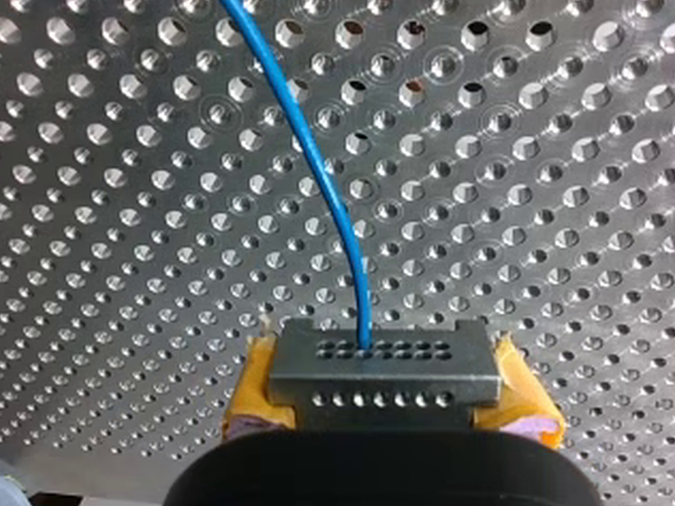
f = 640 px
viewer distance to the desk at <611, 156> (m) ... 0.222
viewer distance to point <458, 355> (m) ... 0.118
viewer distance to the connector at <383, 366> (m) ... 0.115
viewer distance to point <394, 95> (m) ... 0.222
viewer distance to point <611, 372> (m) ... 0.294
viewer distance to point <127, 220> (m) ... 0.285
